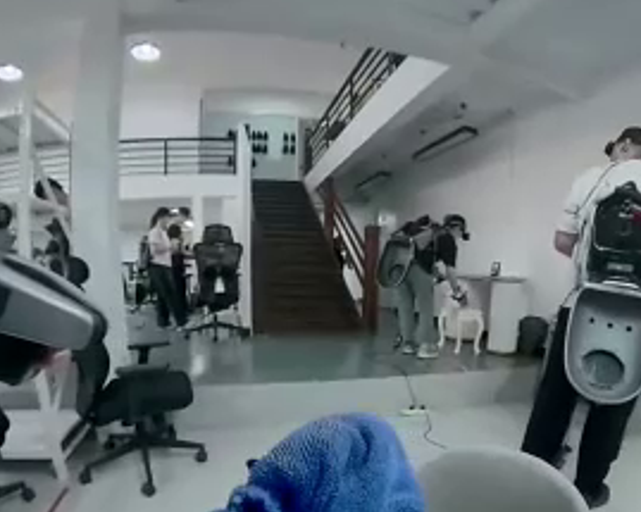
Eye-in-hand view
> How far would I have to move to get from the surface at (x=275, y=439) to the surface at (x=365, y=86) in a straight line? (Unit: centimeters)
Roughly 478.3 cm in a straight line.
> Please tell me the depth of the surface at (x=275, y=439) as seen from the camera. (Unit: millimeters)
Somewhere near 2116 mm.
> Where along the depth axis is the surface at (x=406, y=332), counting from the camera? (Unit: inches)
It's about 127.7 in away.
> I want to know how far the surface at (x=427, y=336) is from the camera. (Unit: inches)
127.1 in, roughly.
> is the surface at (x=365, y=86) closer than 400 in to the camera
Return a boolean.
true
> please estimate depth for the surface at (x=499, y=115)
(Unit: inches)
I'd estimate 162.7 in.
